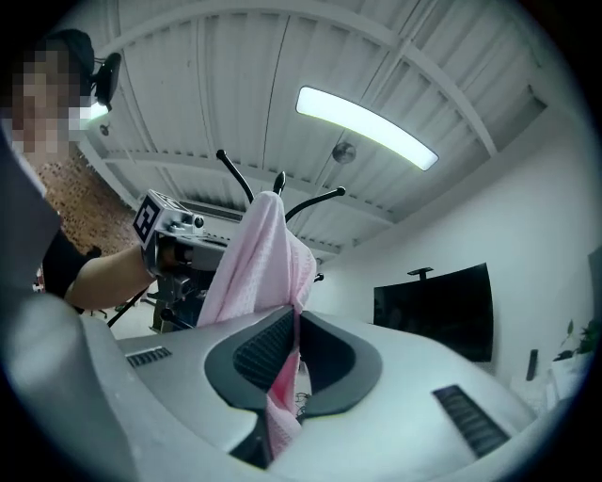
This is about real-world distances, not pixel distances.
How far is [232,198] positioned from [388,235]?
2.80 meters

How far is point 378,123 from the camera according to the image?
0.71m

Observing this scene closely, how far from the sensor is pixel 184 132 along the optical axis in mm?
1236

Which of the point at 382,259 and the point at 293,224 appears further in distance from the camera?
the point at 293,224

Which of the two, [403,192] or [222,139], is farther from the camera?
[403,192]

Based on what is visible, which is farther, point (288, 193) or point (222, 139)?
point (288, 193)

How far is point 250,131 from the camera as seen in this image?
128.1 cm

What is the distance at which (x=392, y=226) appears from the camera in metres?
2.06

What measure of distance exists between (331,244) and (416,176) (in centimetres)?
239.9

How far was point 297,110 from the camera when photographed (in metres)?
0.73

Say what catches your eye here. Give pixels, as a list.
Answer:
- fabric (259, 265)

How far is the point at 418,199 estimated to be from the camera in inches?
64.86

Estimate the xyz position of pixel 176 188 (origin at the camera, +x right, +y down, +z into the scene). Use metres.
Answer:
(-2.494, -1.020, 2.271)

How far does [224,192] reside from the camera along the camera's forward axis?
2.28 m

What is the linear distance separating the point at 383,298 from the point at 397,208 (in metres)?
1.41

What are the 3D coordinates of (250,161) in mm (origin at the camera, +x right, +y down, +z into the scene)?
(-621, -1005, 1658)

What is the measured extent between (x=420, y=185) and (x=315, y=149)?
56.79 inches

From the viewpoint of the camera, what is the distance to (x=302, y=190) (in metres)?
1.79
